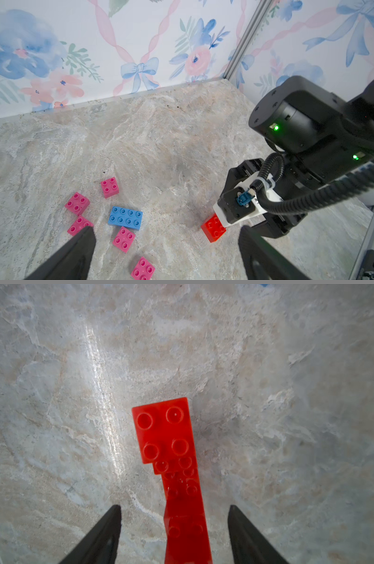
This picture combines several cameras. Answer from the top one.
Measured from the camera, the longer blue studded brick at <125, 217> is thirty-two centimetres away.
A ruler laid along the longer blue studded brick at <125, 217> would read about six centimetres.
